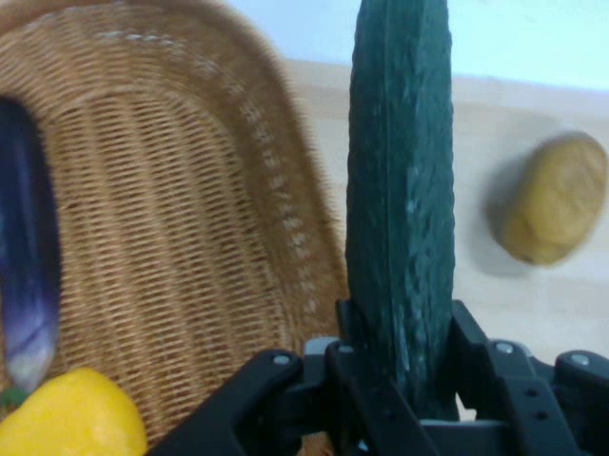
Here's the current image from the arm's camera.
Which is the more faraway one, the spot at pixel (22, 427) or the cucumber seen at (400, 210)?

the spot at pixel (22, 427)

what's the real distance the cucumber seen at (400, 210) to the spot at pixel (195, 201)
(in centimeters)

26.1 centimeters

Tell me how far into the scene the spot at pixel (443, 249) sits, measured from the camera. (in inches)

6.3 inches

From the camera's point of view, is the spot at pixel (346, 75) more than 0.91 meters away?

nope

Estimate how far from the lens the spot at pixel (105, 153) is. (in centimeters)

40.3 centimeters

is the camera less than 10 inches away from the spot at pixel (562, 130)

nope

